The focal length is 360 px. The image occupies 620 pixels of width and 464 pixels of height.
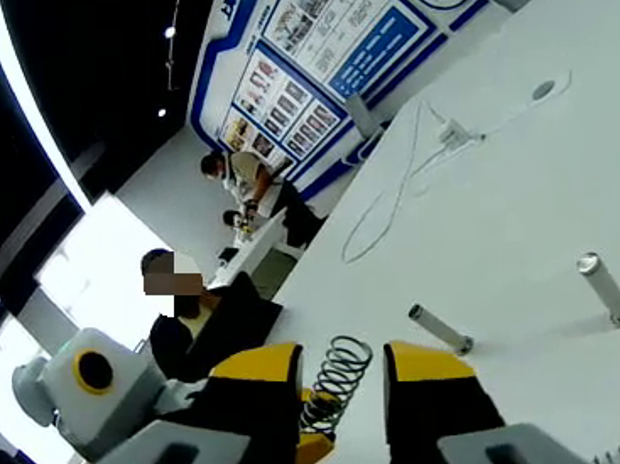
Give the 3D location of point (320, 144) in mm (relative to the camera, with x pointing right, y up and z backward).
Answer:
(100, 910, -3615)

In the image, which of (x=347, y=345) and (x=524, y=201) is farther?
(x=347, y=345)

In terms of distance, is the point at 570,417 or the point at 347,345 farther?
the point at 347,345

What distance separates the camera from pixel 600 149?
223 millimetres

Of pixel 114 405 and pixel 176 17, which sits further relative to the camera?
pixel 176 17

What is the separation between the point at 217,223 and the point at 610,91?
4.85 metres

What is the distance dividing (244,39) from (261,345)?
120.83 inches

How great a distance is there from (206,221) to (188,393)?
4780mm

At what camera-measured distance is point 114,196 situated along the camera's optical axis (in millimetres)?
4344

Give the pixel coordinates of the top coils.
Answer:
(338,365)

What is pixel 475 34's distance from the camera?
72.00 inches

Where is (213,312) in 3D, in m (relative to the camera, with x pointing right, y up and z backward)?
(-0.184, -0.158, -0.652)

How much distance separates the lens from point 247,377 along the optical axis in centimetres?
8.5

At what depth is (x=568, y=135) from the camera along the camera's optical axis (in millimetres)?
276

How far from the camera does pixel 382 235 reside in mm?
559

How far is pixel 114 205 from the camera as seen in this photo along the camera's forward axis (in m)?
4.32

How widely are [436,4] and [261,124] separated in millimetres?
2490

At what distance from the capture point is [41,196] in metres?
3.21
